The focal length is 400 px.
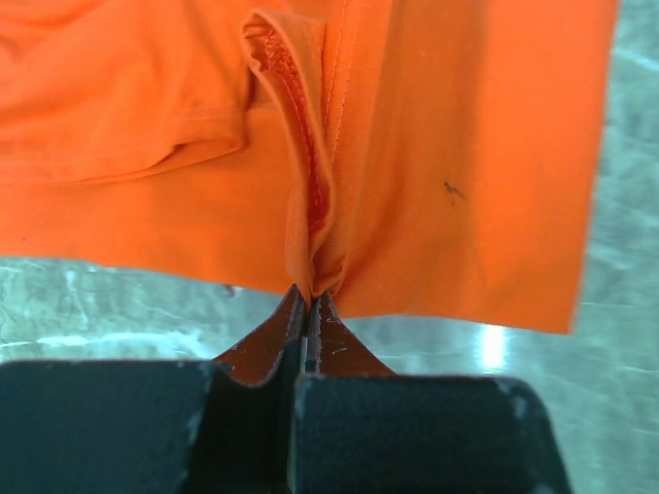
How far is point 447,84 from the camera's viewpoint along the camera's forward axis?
0.19 meters

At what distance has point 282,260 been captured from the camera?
8.79 inches

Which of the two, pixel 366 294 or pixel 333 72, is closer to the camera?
pixel 333 72

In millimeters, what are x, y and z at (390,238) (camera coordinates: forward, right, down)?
(188, 29, -5)

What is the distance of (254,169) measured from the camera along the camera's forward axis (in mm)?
224

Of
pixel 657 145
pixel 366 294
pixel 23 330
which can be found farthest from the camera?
pixel 23 330

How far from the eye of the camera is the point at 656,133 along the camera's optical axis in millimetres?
217

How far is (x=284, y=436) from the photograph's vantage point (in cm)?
5.8

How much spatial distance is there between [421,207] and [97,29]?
0.20 metres

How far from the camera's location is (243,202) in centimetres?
22.5

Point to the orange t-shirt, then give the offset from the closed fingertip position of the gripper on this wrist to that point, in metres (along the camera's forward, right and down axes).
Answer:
[463, 154], offset (0.050, 0.073, -0.065)

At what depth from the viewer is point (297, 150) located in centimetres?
14.6

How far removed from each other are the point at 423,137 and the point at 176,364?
6.97 inches

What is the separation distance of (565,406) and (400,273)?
12.6 cm

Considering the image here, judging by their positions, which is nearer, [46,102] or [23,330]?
[46,102]

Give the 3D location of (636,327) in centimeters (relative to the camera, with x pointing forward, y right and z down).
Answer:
(21.7, 16.8, 4.3)

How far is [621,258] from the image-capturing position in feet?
0.71

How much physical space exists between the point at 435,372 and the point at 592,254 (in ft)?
0.35
